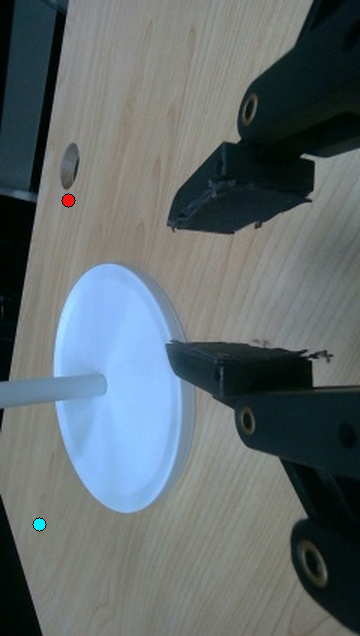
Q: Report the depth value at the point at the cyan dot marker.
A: About 428 millimetres.
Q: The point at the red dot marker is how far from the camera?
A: About 369 millimetres.
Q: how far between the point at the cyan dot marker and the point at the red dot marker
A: About 415 millimetres.
